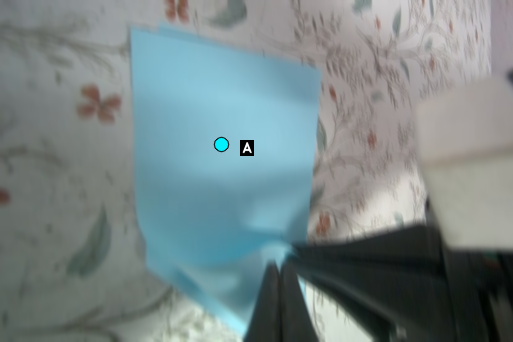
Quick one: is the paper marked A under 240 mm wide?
Yes
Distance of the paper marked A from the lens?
It's about 112 mm away.
